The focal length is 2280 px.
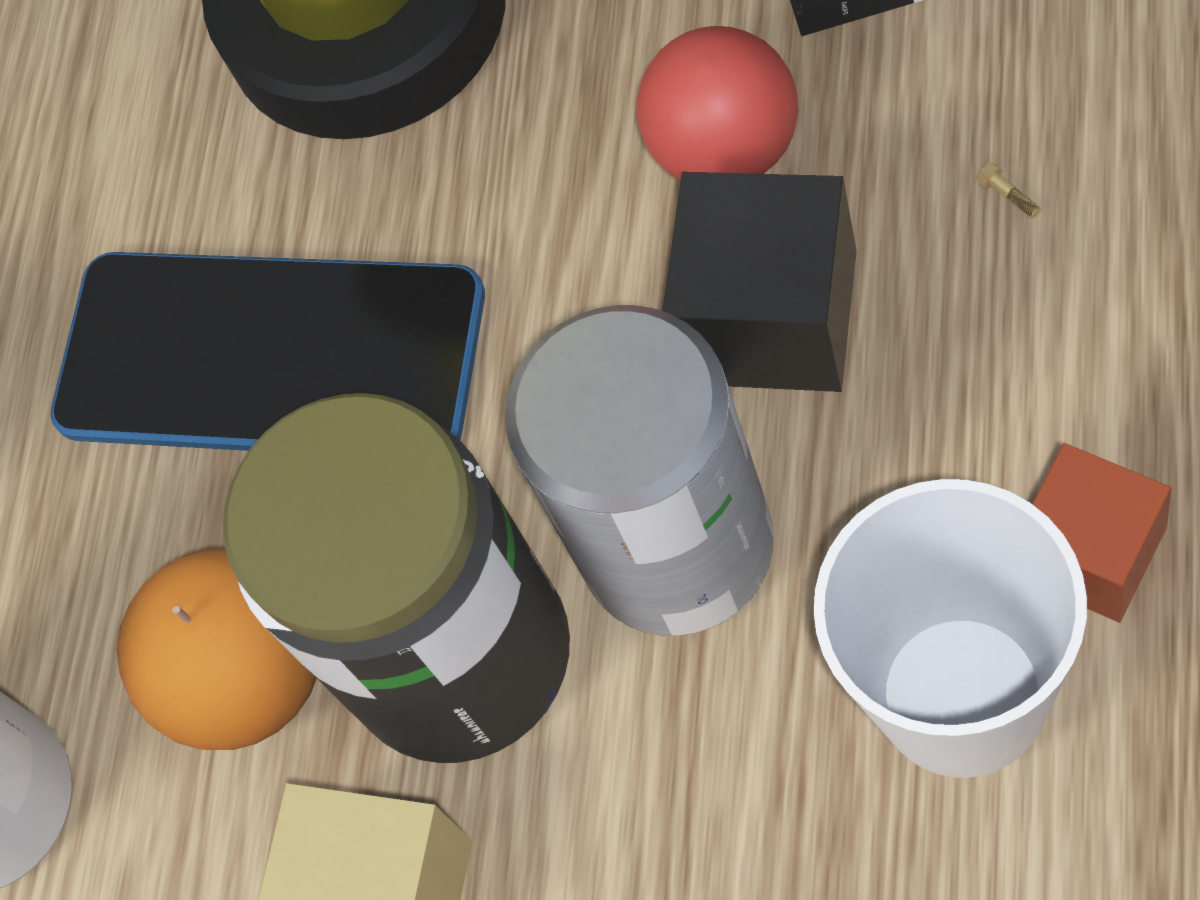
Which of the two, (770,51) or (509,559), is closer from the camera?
(509,559)

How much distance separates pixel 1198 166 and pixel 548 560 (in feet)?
0.862

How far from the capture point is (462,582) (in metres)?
0.649

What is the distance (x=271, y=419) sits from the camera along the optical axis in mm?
810

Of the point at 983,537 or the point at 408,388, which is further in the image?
the point at 408,388

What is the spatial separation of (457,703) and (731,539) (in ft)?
0.322

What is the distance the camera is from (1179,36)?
81.1cm

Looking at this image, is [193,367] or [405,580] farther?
[193,367]

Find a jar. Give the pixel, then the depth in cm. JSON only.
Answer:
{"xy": [397, 577], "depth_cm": 63.5}

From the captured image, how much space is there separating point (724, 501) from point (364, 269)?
206 millimetres

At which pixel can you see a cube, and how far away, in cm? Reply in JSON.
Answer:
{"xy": [1105, 523], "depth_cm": 70.9}

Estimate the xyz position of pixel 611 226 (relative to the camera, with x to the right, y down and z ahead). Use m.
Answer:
(0.004, -0.081, 0.824)

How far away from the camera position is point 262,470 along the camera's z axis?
2.151 ft

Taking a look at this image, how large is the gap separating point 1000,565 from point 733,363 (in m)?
0.126

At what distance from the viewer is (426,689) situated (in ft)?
2.232

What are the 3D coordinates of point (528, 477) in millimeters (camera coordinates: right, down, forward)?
(-21, 8, 661)

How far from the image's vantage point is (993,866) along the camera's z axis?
711 millimetres

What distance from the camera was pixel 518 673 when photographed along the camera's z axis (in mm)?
713

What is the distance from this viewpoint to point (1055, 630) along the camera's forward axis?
2.242 ft
